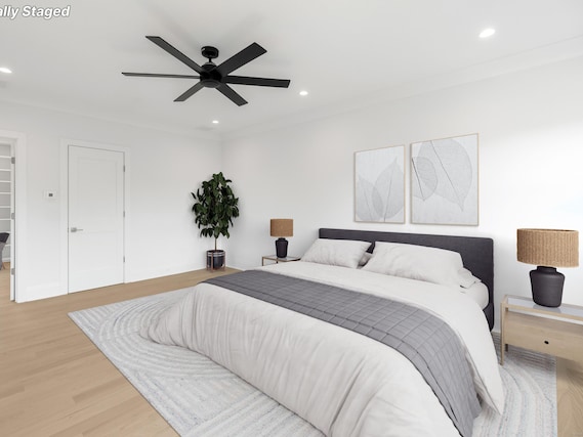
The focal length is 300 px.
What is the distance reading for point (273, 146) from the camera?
5.00 meters

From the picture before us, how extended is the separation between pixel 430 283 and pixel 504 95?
6.51 feet

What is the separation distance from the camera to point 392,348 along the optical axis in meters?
1.53

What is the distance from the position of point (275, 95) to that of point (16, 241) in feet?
12.6

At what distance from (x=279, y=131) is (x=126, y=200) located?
273cm

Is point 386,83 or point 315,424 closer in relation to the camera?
point 315,424

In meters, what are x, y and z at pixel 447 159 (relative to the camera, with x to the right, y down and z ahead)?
(1.67, -0.64, 3.26)

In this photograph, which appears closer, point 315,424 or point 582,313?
point 315,424

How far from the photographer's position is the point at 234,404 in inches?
73.6

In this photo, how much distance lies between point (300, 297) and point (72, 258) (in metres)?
3.77

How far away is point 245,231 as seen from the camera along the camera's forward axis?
5.56 meters

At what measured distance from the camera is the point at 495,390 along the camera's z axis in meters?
1.81

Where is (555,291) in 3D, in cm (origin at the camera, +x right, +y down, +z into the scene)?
(203, 56, 237)

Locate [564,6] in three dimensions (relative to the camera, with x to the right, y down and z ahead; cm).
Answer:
(193, -150, 219)

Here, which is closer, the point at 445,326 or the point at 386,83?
the point at 445,326

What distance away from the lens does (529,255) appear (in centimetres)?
241

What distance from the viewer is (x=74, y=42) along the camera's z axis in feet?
8.16

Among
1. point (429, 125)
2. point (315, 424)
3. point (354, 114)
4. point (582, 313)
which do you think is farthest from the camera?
point (354, 114)

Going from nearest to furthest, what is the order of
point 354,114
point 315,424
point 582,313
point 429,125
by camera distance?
point 315,424, point 582,313, point 429,125, point 354,114

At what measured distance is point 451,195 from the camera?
326 centimetres

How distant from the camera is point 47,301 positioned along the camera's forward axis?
3.76 meters

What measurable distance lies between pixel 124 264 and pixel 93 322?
1.76 metres

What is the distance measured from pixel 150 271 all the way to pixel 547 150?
5.45m
